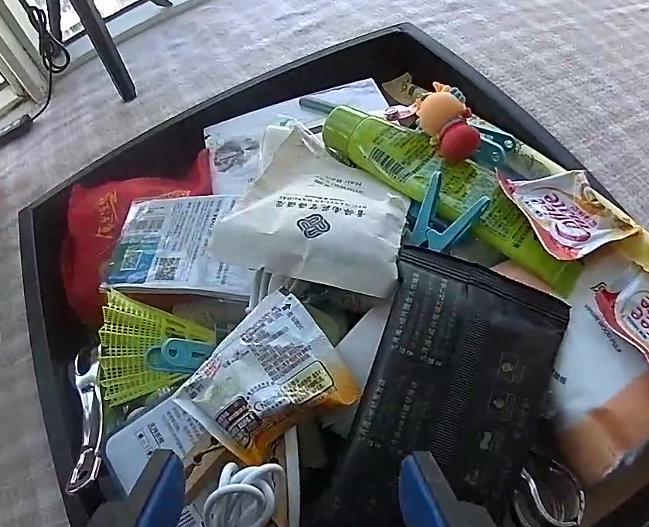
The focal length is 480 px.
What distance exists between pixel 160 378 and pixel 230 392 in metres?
0.07

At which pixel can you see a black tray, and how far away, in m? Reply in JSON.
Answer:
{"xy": [42, 314], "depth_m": 0.235}

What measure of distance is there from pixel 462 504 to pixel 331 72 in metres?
0.30

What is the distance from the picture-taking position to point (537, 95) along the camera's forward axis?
0.33 meters

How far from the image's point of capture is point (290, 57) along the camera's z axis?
398 mm

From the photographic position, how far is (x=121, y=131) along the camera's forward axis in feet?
1.26

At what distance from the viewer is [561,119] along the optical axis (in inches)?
12.53

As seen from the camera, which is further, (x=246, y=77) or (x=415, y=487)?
(x=246, y=77)

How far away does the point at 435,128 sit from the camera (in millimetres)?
239

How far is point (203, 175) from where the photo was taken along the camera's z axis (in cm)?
27.5

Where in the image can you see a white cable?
[236, 523]

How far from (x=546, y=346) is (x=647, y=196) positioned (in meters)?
0.18

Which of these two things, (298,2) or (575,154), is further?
(298,2)

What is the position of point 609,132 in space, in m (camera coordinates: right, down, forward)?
(0.216, -0.107, 0.308)

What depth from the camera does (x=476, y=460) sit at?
16.2 centimetres

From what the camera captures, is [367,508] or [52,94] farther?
[52,94]

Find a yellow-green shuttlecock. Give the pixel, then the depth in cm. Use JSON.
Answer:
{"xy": [135, 347], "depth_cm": 21.0}

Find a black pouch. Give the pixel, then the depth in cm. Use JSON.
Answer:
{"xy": [451, 362], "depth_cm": 17.2}

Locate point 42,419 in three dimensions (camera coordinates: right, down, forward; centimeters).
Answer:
(-17.8, 9.4, 25.1)

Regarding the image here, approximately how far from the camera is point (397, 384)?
17.0 cm

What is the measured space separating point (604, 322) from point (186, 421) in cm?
18.8

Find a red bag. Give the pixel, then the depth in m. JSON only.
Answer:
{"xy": [93, 229], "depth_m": 0.267}

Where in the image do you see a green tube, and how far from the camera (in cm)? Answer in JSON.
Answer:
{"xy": [452, 177], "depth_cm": 23.2}
